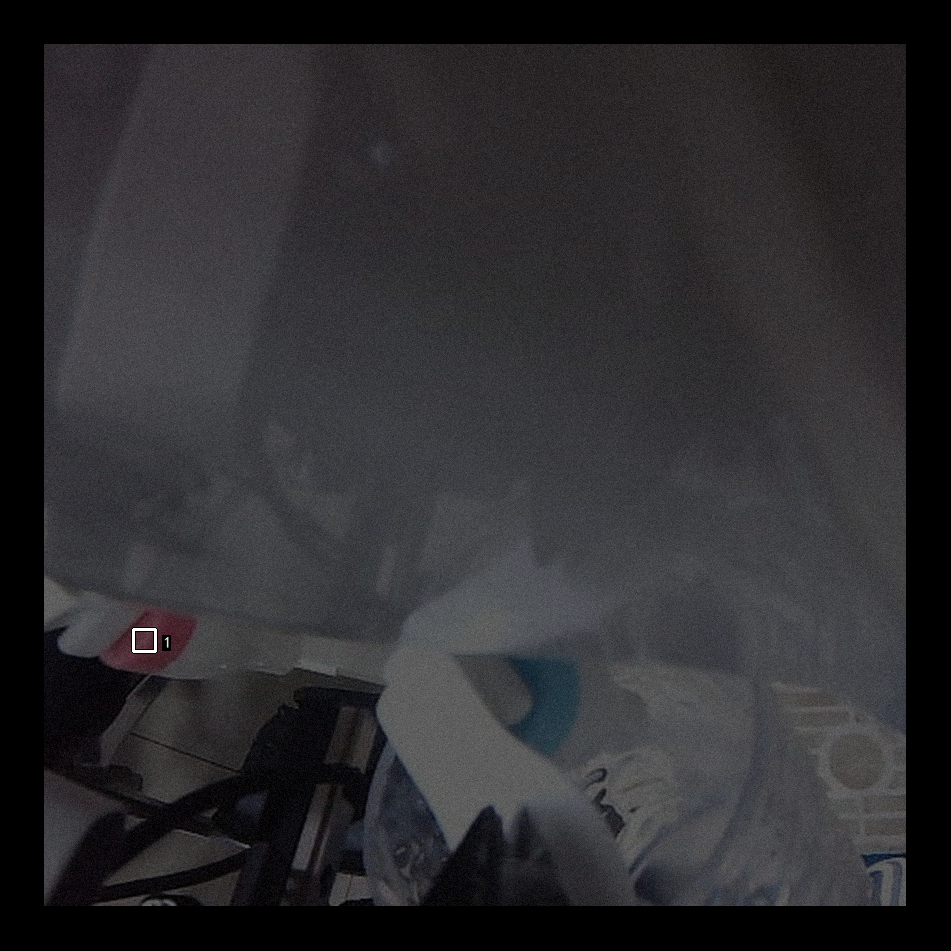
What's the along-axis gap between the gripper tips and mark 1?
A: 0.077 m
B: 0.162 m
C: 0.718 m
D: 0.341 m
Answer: A
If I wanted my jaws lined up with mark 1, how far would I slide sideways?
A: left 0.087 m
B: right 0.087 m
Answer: A
